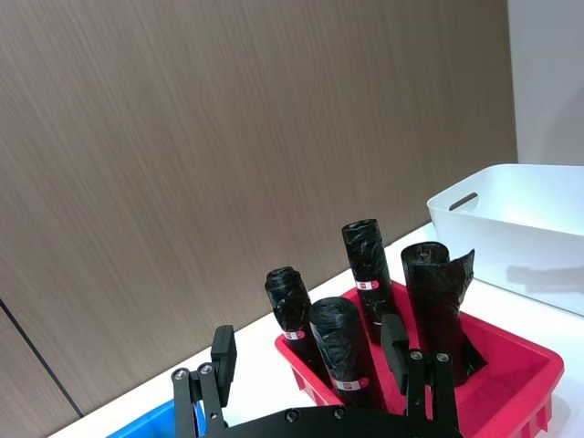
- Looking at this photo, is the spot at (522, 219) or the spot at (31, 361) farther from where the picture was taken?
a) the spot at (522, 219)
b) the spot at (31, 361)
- a)
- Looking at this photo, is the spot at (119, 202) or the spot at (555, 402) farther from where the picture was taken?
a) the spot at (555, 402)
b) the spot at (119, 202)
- b)
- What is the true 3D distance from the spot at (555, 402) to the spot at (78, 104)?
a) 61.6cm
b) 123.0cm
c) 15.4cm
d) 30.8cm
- a)
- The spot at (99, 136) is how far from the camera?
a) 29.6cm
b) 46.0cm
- b)
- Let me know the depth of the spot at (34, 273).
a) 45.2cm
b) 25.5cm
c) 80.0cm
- a)
